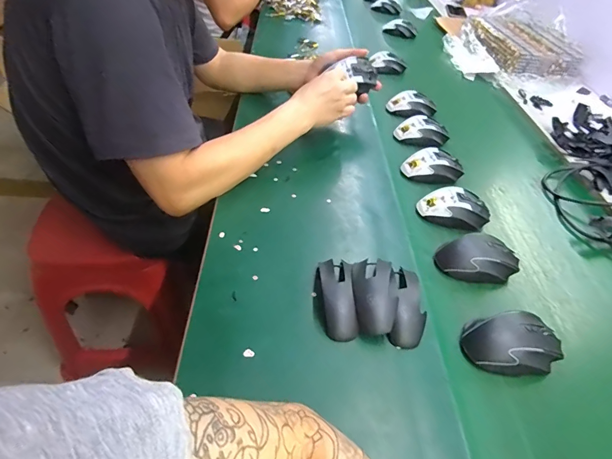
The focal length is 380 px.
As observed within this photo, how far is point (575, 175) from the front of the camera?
2.436 ft

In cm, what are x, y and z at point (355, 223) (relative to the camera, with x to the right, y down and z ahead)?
(7.8, -1.0, 60.4)

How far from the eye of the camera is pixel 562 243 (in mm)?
636

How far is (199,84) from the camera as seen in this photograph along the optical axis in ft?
3.111

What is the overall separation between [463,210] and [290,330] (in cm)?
34.7

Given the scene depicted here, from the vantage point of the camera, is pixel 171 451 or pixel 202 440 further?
pixel 202 440

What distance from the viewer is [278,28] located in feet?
4.125

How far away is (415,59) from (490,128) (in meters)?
0.419

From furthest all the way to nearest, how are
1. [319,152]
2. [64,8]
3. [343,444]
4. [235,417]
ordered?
1. [319,152]
2. [64,8]
3. [343,444]
4. [235,417]

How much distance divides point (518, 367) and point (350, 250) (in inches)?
9.86

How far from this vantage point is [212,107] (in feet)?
3.342

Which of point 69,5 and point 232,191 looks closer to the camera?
point 69,5

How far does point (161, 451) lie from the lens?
0.611 ft

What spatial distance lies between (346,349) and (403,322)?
0.074 m

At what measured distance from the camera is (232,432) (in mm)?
247

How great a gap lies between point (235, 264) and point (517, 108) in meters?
0.861

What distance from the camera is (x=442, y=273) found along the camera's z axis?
55.8 cm

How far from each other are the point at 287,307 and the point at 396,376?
149 mm

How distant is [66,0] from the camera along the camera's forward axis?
433 mm

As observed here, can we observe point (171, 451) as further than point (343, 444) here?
No

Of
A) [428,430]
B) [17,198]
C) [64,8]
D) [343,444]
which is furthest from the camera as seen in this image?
[17,198]

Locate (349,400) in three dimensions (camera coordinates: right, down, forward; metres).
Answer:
(0.047, 0.185, 0.416)

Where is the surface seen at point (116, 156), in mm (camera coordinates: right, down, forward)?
(-268, -103, 546)
